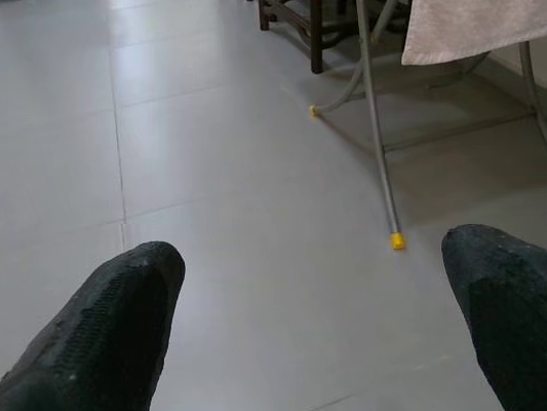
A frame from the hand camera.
Identify whichever of the spot at pixel (396, 265) and the spot at pixel (157, 324) lies farther from the camera.
the spot at pixel (396, 265)

Camera-to-spot at pixel (274, 289) range?
0.860 m

The spot at pixel (328, 141) is how far from the camera?
1.219 m

Out of the spot at pixel (340, 376) and the spot at pixel (138, 212), which one is the farther away?
the spot at pixel (138, 212)

From the camera, how far is the spot at pixel (264, 238)?
0.959 m

